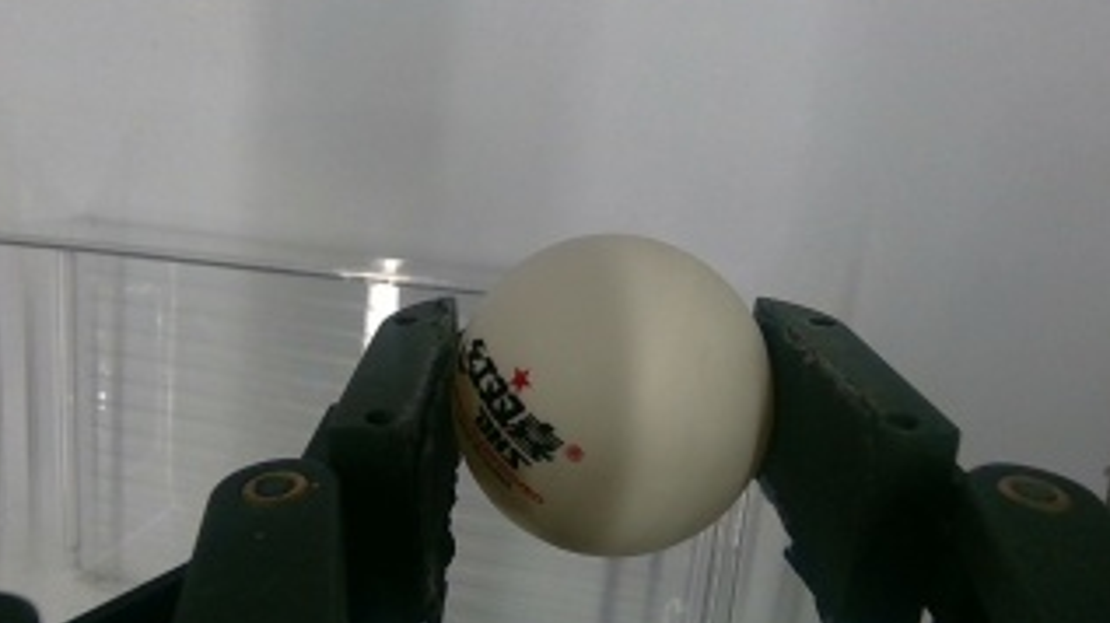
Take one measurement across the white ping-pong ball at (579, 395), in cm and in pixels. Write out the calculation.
Actual size ≈ 3.2 cm
Edge pixels: (456, 395), (768, 395)
Apparent size = 768 - 456 = 312 px
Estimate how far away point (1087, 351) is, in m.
0.23
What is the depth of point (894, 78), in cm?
22.9
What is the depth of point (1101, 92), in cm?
22.0
